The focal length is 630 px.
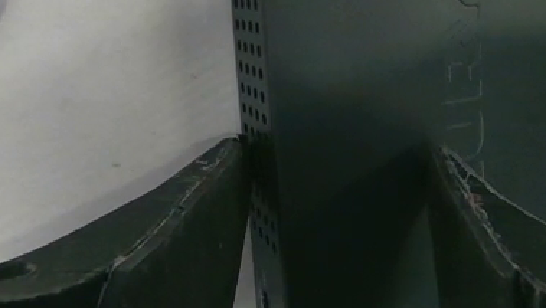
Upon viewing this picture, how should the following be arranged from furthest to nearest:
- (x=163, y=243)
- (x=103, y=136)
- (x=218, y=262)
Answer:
(x=103, y=136) > (x=218, y=262) > (x=163, y=243)

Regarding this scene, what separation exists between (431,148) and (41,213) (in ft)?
0.285

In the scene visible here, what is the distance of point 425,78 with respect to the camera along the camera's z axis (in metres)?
0.143

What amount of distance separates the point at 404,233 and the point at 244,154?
4.2cm

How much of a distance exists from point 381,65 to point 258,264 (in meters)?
0.058

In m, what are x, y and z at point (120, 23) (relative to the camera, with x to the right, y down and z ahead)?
(-0.033, -0.029, 0.141)

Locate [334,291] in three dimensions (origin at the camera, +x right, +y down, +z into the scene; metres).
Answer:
(0.015, 0.031, 0.147)

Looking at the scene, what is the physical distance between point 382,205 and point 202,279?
52mm

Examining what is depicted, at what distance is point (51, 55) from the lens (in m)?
0.138

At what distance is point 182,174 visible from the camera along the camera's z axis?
12.3 cm

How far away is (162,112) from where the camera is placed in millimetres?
149

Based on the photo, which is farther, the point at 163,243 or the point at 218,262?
the point at 218,262

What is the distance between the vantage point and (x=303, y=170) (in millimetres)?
138

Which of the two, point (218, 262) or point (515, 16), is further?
point (515, 16)

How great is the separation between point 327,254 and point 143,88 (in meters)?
0.056

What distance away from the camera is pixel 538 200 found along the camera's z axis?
0.161 meters

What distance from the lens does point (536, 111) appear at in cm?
15.5

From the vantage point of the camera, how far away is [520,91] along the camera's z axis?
0.152 m

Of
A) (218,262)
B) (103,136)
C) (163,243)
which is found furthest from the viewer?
(103,136)

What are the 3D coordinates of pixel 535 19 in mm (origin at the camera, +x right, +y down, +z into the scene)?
(67, -34, 149)

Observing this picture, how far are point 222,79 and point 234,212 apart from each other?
0.035m

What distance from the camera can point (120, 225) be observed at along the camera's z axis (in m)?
0.098
